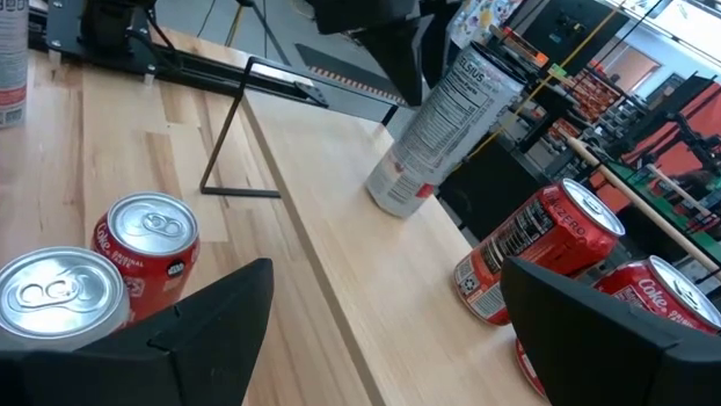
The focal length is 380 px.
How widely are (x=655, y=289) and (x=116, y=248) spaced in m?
0.334

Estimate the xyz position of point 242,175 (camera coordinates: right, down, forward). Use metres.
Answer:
(-0.160, -0.037, 0.508)

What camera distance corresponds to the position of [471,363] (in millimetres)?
273

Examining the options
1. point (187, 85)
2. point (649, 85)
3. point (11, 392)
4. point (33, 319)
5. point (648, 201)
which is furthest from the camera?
point (649, 85)

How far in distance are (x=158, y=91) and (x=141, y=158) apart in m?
0.156

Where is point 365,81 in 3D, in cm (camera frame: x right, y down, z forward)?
(4.6, -111.2, 346.4)

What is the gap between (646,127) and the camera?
3.206m

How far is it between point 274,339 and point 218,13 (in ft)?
9.299

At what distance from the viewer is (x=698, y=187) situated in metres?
2.196

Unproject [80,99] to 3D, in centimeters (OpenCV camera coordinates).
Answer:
(-34.0, -12.6, 44.9)

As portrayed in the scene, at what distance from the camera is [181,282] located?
26.3cm

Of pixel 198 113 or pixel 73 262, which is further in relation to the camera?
pixel 198 113

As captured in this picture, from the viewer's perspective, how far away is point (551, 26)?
2.611m

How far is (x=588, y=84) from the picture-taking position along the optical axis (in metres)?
4.533

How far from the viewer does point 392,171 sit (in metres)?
0.335

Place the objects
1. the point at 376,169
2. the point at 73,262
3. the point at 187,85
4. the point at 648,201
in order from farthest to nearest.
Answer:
the point at 648,201 > the point at 187,85 > the point at 376,169 > the point at 73,262

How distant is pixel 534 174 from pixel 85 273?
2454mm

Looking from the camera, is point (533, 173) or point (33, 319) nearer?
point (33, 319)

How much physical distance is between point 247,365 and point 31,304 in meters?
0.159

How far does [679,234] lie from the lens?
2043 mm

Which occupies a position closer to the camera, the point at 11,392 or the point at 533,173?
the point at 11,392

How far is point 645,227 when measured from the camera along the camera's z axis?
256.9cm

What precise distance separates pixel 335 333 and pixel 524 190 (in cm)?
215.6
